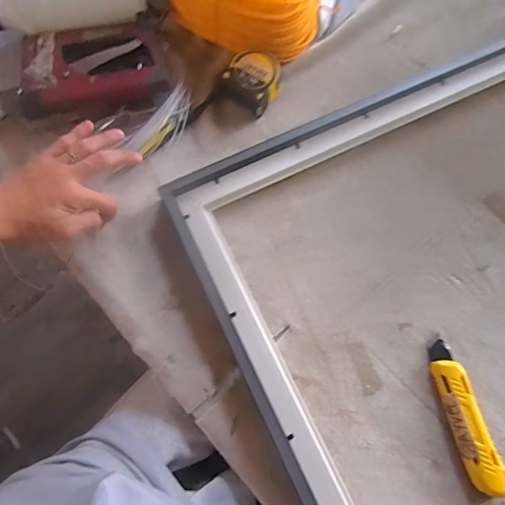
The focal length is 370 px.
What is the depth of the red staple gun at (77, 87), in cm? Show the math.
Edges: (18, 100), (165, 77)
Physical size ≈ 18.1 cm
Size in pixels = √((165 - 18)² + (100 - 77)²) = 149 px
Depth = focal length · physical size / size in pixels = 370 · 18.1 / 149 = 44.9 cm
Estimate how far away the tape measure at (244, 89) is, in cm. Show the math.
Edges: (269, 55), (235, 103)
Physical size ≈ 7.3 cm
Size in pixels = √((269 - 235)² + (103 - 55)²) = 59 px
Depth = focal length · physical size / size in pixels = 370 · 7.3 / 59 = 45.8 cm
